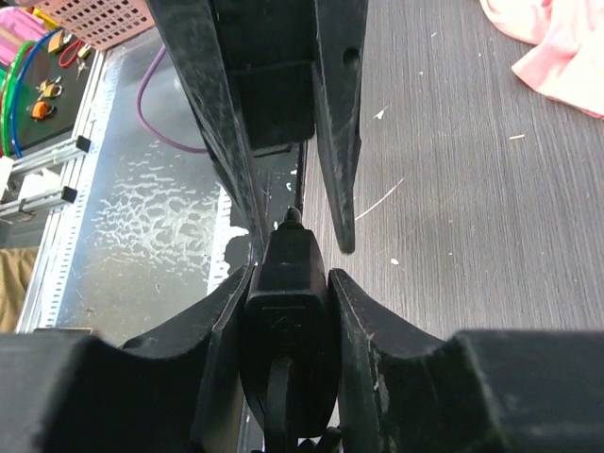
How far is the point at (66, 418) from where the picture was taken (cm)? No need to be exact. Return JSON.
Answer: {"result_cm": 4}
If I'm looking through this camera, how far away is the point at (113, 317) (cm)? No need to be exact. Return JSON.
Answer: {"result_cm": 57}
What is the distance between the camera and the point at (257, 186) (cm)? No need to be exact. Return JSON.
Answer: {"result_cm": 16}
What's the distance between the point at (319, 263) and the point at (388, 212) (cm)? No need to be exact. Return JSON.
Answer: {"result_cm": 31}
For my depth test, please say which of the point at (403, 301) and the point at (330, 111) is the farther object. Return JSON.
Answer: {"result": "point at (403, 301)"}
